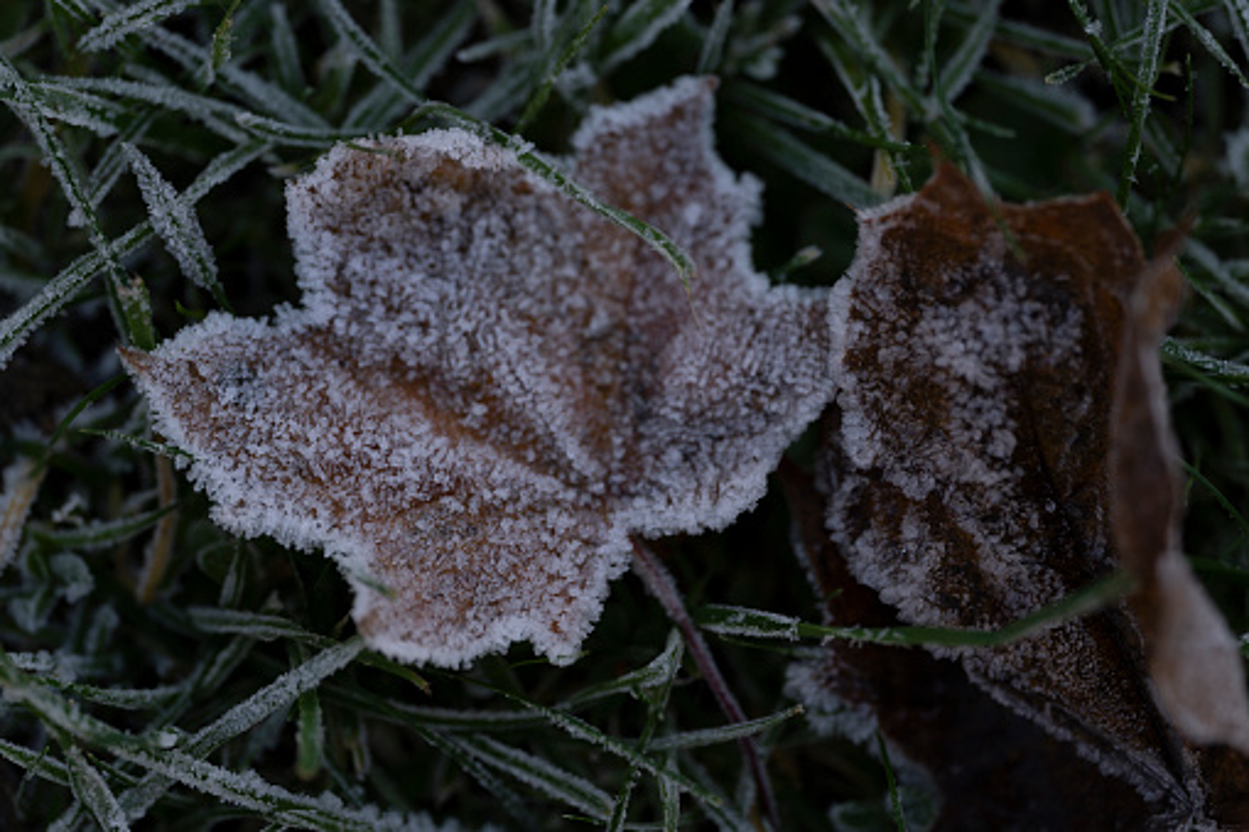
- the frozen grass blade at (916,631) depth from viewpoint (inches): 6.9
